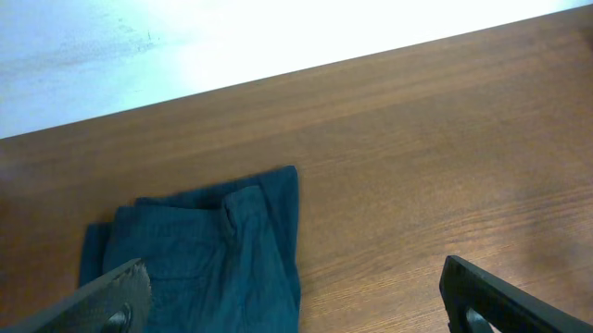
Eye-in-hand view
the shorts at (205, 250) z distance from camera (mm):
392
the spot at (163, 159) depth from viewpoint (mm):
525
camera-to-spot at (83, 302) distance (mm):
68
